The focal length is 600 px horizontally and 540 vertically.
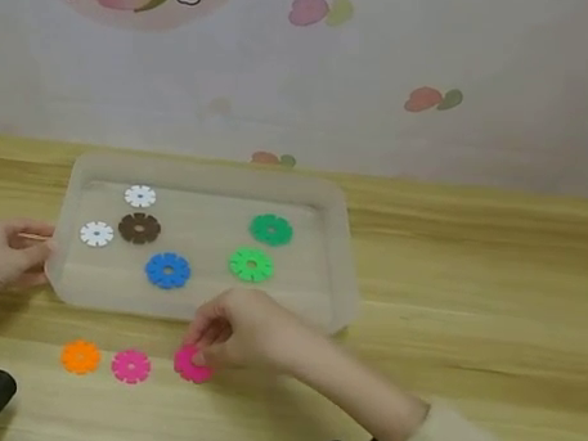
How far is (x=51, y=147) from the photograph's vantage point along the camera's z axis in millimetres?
629

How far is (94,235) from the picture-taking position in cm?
56.2

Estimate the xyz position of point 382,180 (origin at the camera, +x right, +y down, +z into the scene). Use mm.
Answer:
(91, -50, 736)

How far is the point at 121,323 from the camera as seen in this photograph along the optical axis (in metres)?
0.513

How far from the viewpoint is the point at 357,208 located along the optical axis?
701mm

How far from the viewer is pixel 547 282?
0.670 m

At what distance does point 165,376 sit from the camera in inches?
19.55

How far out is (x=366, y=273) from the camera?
631mm

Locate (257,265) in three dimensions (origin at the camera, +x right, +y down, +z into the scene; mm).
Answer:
(-35, 47, 588)

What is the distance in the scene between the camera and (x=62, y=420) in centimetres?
44.3

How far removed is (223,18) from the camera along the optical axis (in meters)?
0.527

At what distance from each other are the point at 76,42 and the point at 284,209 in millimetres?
279

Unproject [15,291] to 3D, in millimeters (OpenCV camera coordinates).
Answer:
(-242, 71, 498)
